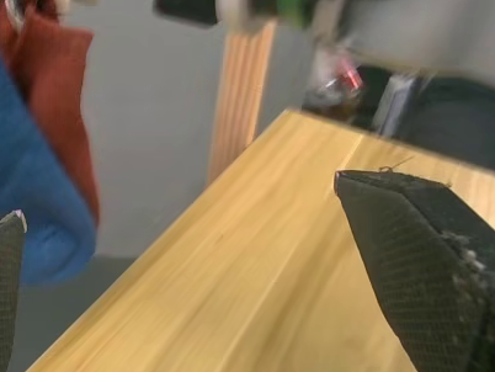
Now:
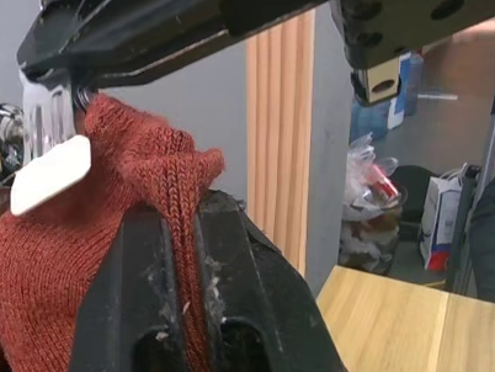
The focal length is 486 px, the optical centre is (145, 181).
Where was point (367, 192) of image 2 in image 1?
[331, 82]
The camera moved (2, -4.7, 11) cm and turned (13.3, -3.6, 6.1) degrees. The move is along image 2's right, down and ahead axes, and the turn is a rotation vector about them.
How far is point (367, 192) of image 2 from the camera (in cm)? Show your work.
In image 1: (331, 82)
Lens distortion: small
With the camera's turn undone = (331, 82) rotated by (-13.3, 3.6, -6.1) degrees = (356, 174)
Parallax in y = 174 - 192 = -18 px
Pixels from centre = 174 - 181 = -7 px
Depth = (focal length * move down - pixels from centre * move ahead) / parallax = (486 * (-4.7) - (-7) * 11) / (-18) = (-2284.2 - (-77)) / (-18) = -2207.2 / (-18) = 122.6 cm
